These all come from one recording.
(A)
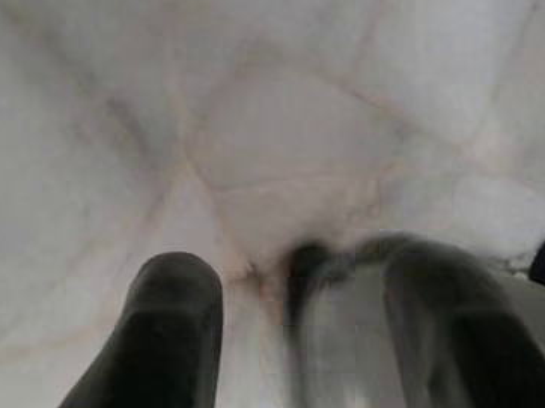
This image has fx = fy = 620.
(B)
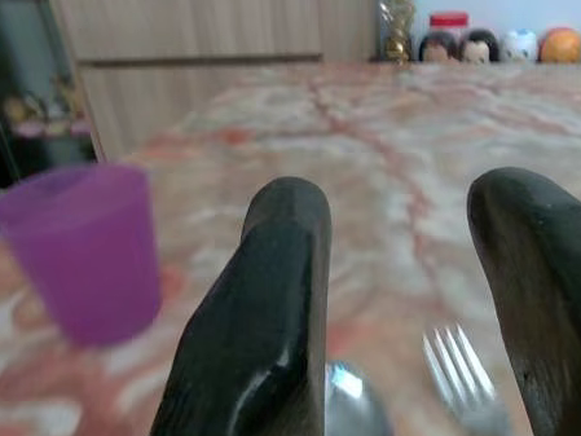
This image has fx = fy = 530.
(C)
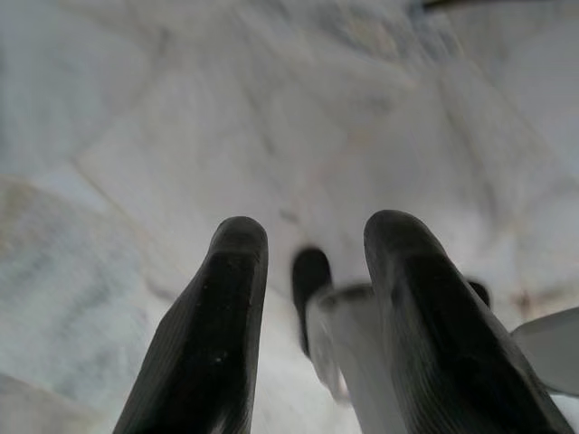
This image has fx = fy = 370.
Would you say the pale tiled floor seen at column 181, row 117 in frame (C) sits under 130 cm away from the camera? yes
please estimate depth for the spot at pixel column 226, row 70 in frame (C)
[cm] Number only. 65.8
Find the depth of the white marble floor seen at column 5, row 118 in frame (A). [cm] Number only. 62.5
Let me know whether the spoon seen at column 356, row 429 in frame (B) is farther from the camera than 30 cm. no
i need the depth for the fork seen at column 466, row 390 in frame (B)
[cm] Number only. 23.0
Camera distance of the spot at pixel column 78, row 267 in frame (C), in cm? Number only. 64.1
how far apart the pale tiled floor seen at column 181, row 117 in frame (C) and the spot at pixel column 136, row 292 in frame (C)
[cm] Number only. 31.7
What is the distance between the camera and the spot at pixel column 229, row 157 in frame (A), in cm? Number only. 63.9
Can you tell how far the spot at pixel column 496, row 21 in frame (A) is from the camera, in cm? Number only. 65.9
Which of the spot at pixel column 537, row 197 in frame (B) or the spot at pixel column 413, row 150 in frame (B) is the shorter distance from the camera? spot at pixel column 537, row 197 in frame (B)
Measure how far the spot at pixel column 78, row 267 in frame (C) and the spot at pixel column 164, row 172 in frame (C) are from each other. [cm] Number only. 22.3
